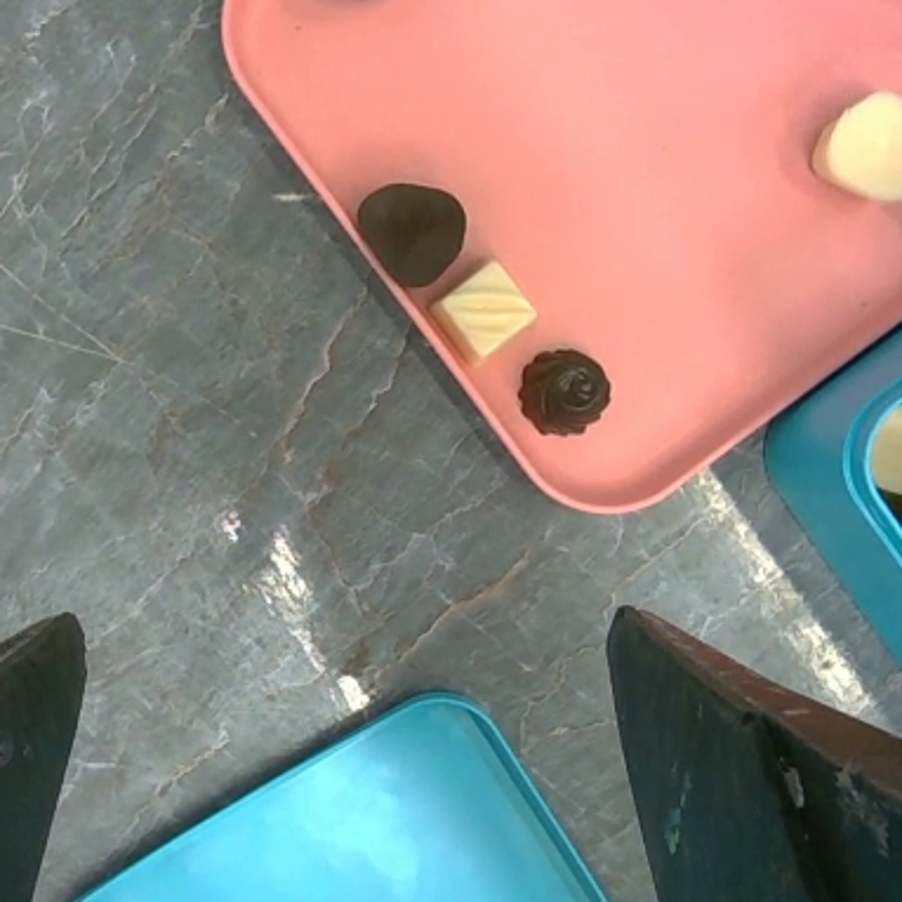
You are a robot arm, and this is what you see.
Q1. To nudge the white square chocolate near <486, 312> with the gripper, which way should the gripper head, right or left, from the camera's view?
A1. right

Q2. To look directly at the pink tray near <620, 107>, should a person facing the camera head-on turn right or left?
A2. left

